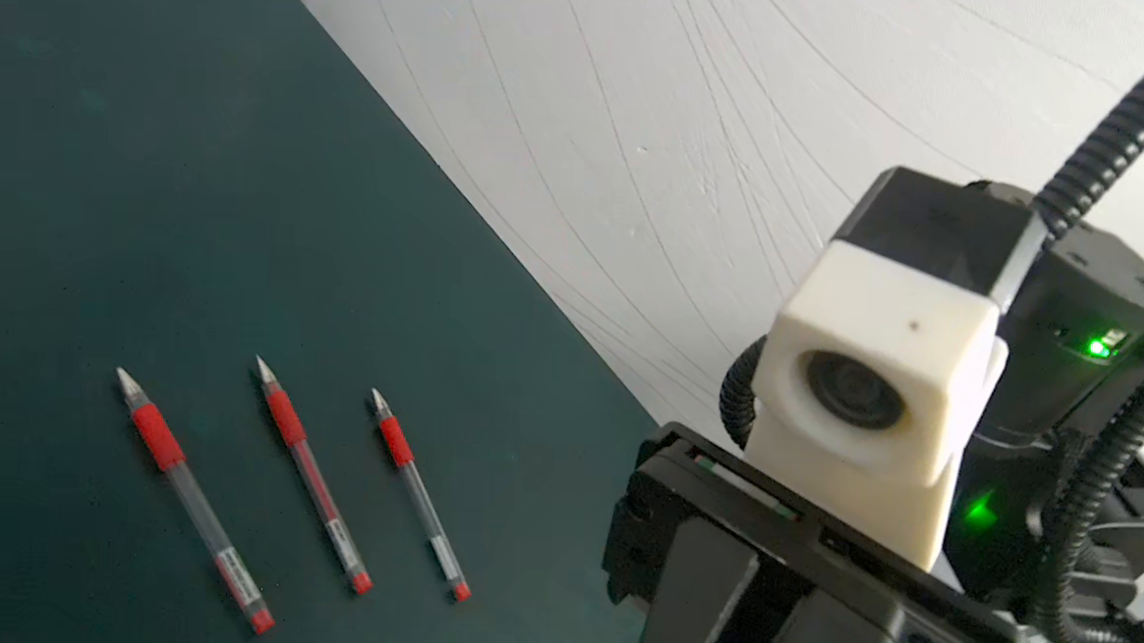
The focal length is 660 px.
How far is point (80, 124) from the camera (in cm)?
38.8
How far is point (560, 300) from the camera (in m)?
0.745
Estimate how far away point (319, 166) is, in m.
0.533
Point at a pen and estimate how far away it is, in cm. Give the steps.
Pixel: (146, 415)
Endpoints: (119, 368), (267, 629)
Size in pixels = √((267 - 119)² + (629 - 368)²) = 300 px
Actual size ≈ 13.6 cm
Distance = focal length × actual size / size in pixels = 660 × 13.6 / 300 = 29.9 cm
